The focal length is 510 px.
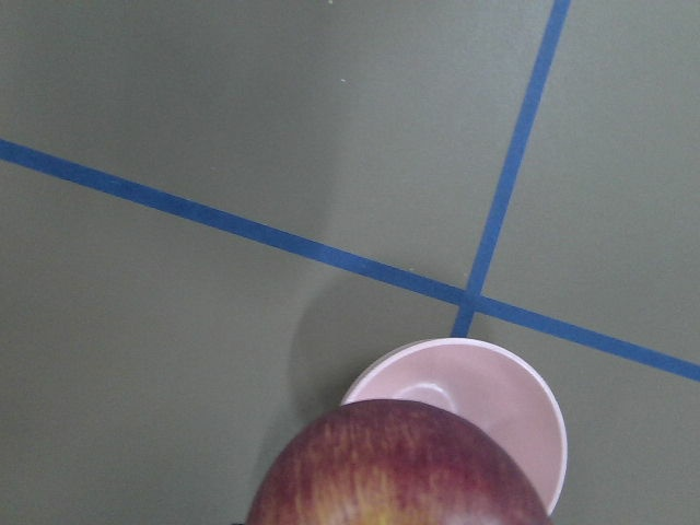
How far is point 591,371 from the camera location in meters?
0.317

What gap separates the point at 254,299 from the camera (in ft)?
0.941

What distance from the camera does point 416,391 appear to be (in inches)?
11.57

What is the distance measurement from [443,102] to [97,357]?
24.1cm

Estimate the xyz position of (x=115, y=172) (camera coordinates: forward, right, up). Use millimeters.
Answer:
(274, -127, 50)

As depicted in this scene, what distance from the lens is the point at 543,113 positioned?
0.996ft

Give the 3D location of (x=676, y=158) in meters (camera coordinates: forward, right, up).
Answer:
(0.318, 0.205, 0.067)

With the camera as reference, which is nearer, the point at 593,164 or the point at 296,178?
the point at 296,178

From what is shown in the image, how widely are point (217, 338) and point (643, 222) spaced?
0.269 m

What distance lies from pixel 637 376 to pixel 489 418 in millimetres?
108

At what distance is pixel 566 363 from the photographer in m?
0.315

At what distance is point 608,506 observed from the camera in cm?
32.3

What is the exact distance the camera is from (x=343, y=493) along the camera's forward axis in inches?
5.33

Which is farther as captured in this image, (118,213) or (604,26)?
(604,26)

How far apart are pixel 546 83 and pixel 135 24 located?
235 mm

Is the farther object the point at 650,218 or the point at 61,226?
the point at 650,218

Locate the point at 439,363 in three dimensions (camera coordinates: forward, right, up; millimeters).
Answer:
(283, 50, -55)

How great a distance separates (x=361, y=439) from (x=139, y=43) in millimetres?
240

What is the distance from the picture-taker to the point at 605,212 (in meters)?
0.313

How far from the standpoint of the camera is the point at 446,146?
296mm

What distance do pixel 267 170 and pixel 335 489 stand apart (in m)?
0.191
